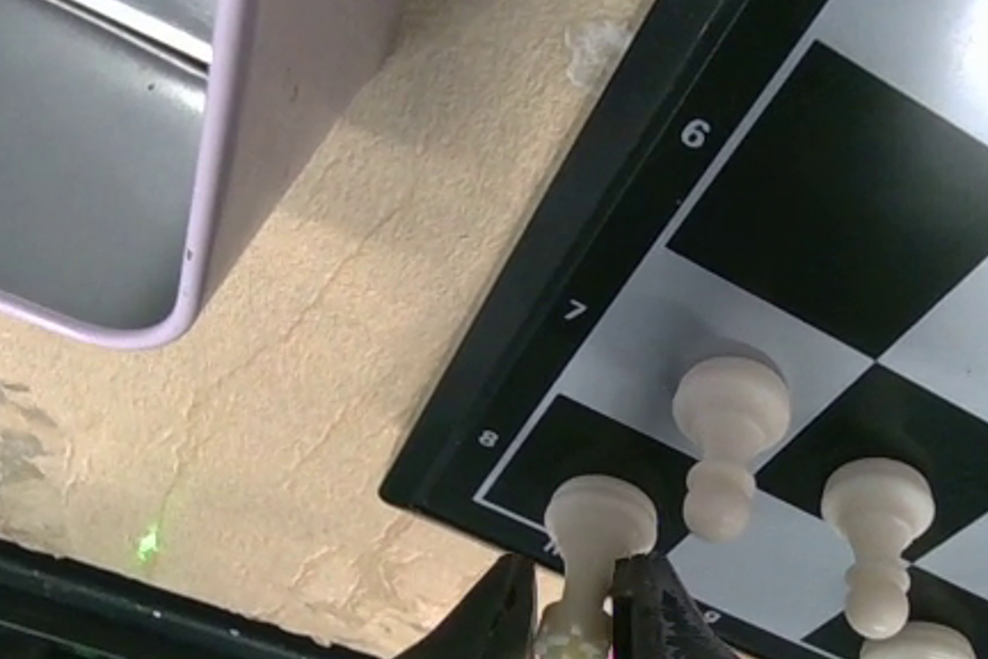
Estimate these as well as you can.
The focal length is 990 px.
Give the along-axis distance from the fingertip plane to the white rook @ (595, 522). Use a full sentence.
Counting only the direction the gripper points, the white rook @ (595, 522) is ahead of the jaw tips by 5 millimetres.

